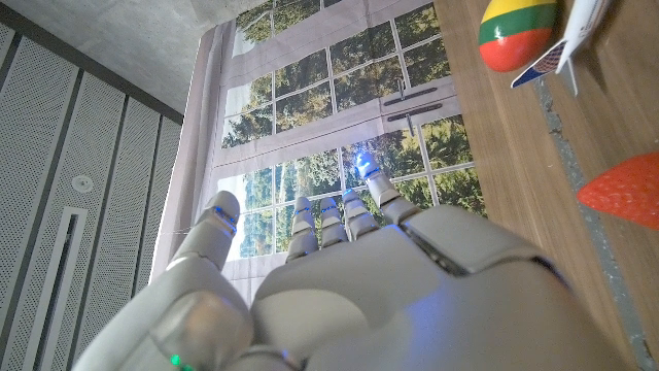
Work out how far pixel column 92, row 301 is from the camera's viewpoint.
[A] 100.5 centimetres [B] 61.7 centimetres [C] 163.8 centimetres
[A]
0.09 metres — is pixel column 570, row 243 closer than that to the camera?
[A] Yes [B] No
[B]
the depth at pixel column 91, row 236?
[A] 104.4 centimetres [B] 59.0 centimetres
[A]
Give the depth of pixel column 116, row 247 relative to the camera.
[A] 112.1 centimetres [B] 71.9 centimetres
[A]
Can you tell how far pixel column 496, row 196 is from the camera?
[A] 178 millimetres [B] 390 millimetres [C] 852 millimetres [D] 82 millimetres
[B]
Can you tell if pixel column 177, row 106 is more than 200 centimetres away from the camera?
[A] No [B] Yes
[A]
